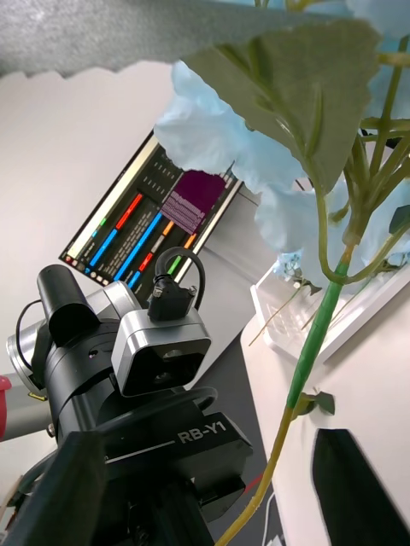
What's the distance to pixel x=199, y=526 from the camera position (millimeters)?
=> 164
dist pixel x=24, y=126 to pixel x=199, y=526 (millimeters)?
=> 2323
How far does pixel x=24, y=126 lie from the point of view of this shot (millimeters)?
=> 1978
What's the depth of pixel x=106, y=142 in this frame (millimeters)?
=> 2056
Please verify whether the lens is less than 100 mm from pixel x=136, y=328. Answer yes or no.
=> no
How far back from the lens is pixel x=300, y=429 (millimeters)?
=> 625
